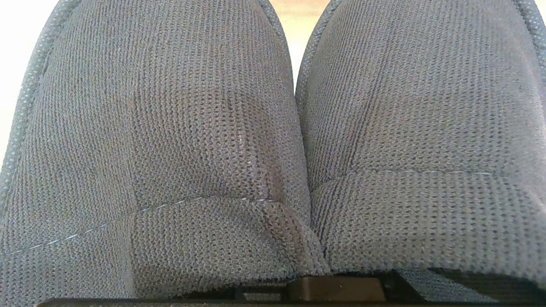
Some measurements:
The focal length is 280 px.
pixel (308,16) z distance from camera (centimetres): 55.9
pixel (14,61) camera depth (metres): 0.555
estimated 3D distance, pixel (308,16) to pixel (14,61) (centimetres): 60.7
